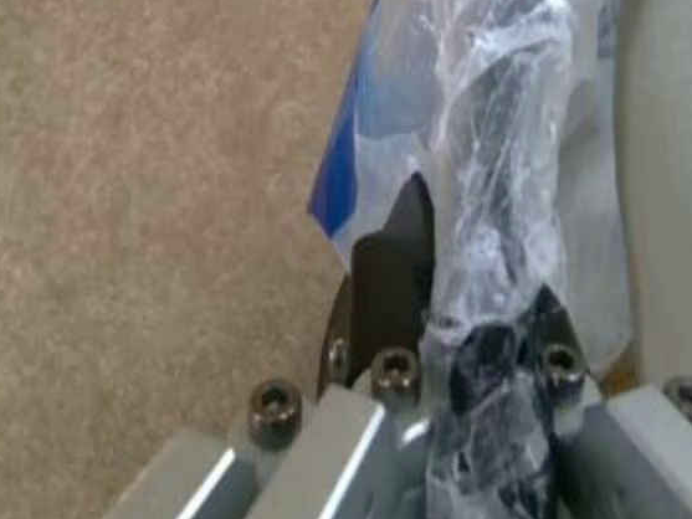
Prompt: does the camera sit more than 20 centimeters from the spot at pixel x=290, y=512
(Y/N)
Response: N.

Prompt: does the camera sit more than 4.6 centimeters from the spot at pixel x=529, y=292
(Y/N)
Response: Y.

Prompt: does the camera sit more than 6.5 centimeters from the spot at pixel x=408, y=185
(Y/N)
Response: Y.

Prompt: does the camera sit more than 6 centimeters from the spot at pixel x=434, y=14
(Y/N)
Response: Y.

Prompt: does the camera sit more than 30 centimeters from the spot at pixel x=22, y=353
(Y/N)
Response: Y.

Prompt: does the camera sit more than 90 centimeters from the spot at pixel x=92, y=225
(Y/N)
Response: N.

